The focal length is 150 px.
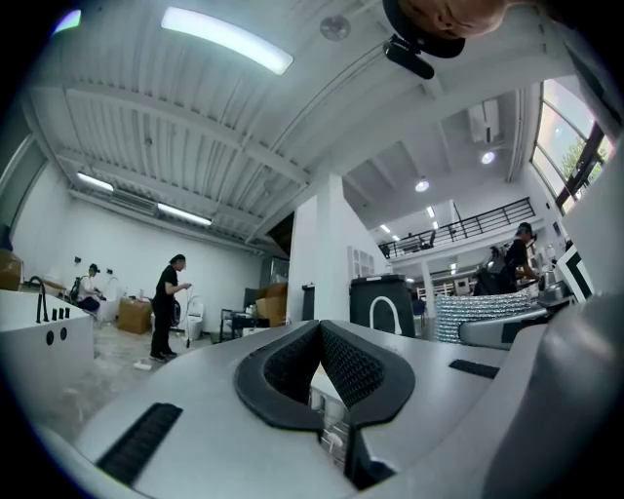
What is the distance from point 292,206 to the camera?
2.442 meters

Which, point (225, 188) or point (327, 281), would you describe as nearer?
point (327, 281)

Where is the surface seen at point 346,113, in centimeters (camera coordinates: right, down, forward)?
(32.3, -145.0, 123.4)

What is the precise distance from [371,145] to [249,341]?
1.826 m

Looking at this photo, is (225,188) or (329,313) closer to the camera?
(329,313)

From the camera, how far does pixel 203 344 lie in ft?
8.124

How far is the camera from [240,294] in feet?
12.610

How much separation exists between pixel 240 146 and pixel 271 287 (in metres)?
1.818

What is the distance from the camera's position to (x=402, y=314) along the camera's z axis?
1049 mm

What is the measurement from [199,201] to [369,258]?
3777 millimetres

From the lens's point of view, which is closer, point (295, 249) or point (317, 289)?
point (317, 289)

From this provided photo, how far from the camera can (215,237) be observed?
11.242 ft

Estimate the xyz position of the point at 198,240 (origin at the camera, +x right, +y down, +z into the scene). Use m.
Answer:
(-3.173, -0.234, 3.363)

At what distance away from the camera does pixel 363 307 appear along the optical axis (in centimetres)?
123.8

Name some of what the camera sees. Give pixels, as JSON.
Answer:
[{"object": "scrubber", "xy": [483, 311]}]

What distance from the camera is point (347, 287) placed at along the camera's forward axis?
4.357 feet

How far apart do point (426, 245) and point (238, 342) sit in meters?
6.908

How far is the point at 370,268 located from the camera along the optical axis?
3.214 m
